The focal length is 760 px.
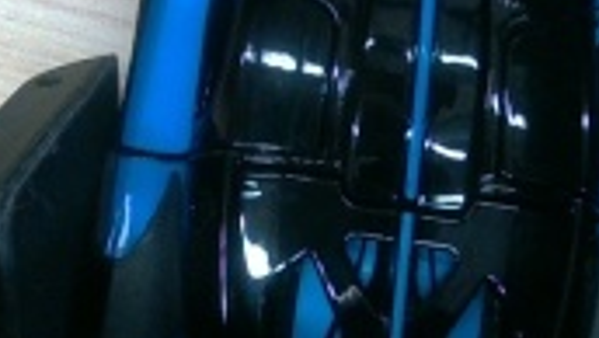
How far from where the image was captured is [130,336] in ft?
0.242

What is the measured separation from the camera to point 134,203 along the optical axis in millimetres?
76

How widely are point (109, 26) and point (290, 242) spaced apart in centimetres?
5.3

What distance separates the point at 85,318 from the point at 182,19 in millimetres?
31

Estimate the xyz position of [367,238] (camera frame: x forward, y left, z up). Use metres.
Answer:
(0.076, -0.007, -0.007)

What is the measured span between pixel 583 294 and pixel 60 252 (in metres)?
0.051

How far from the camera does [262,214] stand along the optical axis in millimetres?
77

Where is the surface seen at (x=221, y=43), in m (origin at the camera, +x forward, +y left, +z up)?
(0.078, 0.008, 0.013)

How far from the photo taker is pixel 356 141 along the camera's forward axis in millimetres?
77

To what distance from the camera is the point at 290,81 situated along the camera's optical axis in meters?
0.078

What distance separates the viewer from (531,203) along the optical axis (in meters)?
0.077

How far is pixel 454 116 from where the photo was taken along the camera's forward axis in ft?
0.250

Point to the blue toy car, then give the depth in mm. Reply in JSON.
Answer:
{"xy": [412, 8], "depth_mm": 77}

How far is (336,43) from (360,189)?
1.5 cm

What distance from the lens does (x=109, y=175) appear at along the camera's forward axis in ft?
0.254
